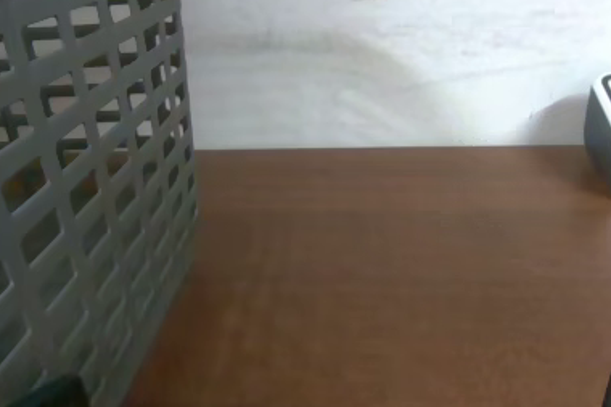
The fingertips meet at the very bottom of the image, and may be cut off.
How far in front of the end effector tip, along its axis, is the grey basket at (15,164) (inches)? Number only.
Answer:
4
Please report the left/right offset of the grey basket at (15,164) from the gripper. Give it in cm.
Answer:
left by 12
